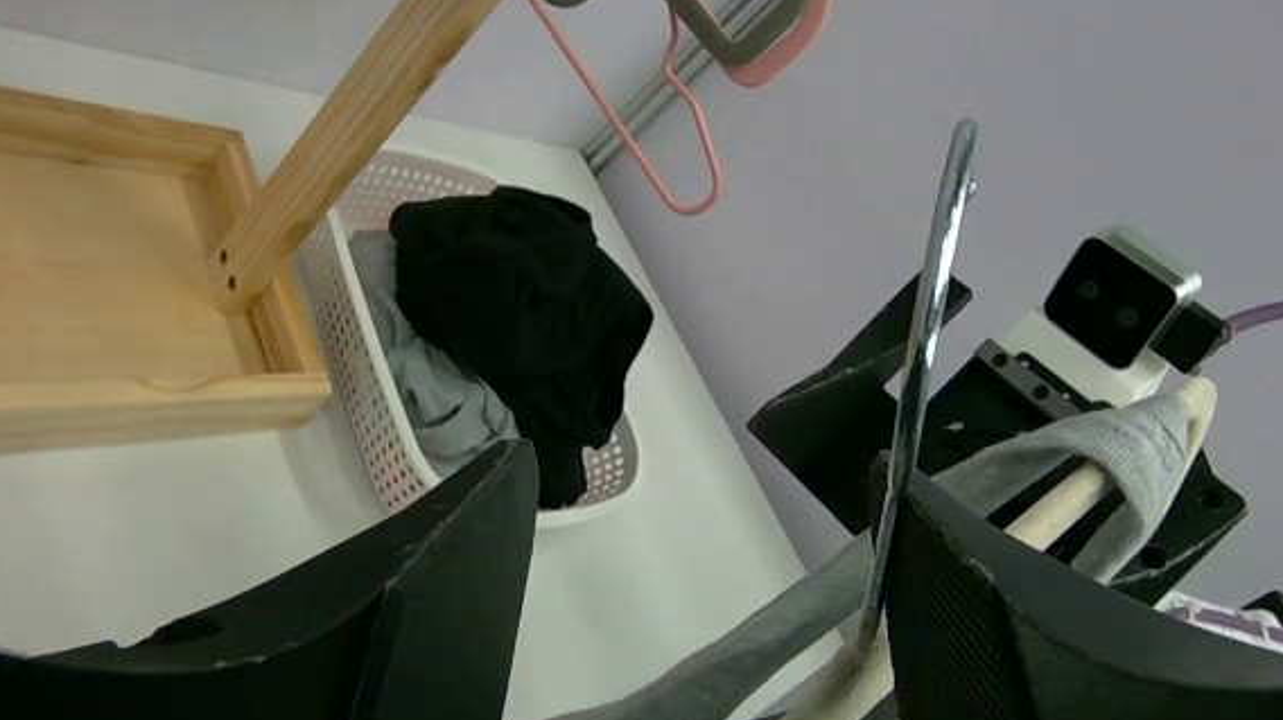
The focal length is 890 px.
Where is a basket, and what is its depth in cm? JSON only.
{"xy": [398, 177], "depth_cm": 75.5}
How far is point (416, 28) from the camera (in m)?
0.507
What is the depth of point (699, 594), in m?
0.849
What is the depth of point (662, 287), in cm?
113.1
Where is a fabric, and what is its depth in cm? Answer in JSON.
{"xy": [509, 287], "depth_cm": 61.9}
